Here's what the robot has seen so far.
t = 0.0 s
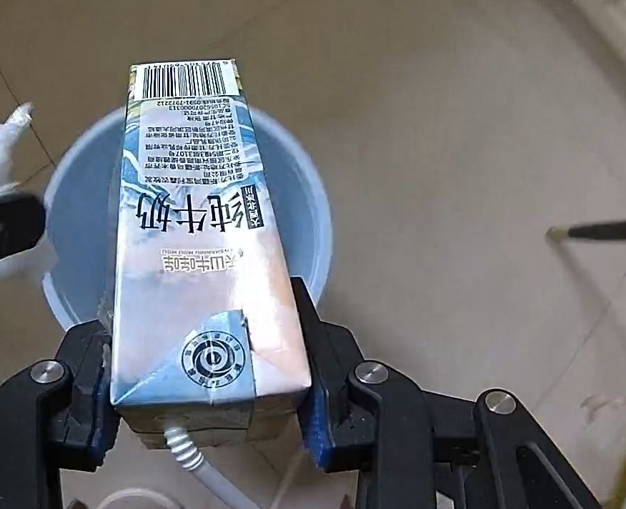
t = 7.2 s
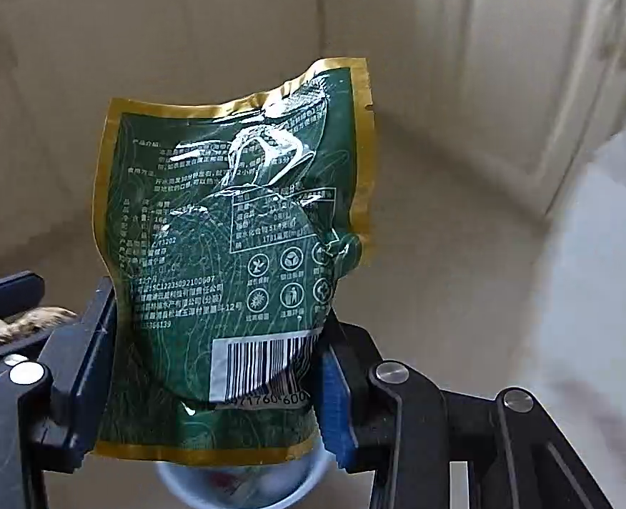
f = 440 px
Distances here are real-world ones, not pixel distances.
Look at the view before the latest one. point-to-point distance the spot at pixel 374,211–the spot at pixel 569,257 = 33.8cm.
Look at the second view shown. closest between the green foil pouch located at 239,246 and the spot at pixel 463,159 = The green foil pouch located at 239,246.
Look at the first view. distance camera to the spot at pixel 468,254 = 60.1cm.
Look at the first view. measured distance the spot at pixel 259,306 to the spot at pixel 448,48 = 70.0cm.
